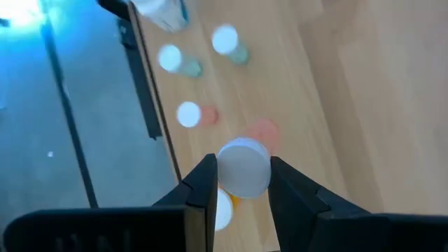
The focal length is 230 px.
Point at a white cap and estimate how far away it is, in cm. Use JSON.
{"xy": [189, 115], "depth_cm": 23.6}
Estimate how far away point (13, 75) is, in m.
1.704
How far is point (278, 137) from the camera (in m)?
0.271
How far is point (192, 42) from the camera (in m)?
0.297
